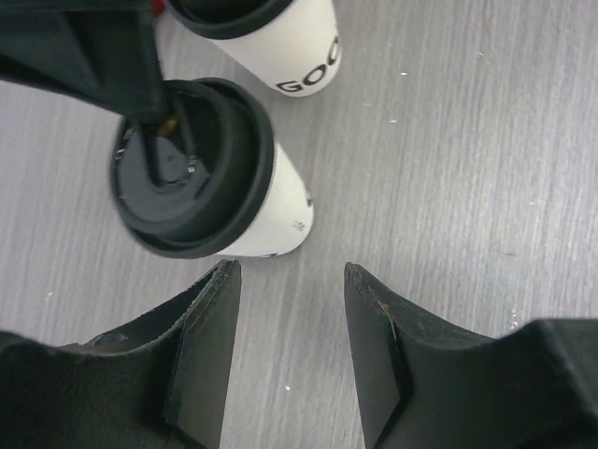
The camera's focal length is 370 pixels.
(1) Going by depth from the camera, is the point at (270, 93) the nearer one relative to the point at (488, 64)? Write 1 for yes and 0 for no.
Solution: 0
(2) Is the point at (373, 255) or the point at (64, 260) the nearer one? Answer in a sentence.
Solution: Looking at the point at (373, 255) and the point at (64, 260), what sits nearer the lens is the point at (373, 255).
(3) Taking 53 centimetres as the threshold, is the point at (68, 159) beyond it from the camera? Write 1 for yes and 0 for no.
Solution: 0
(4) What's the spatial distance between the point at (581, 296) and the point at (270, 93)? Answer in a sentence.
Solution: As the crow flies, the point at (581, 296) to the point at (270, 93) is 25.0 centimetres.
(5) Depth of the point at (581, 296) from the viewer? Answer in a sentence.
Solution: Seen from the camera, the point at (581, 296) lies at a depth of 20.9 centimetres.
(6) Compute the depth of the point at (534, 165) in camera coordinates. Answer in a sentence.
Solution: The distance between the camera and the point at (534, 165) comes out to 22.4 centimetres.
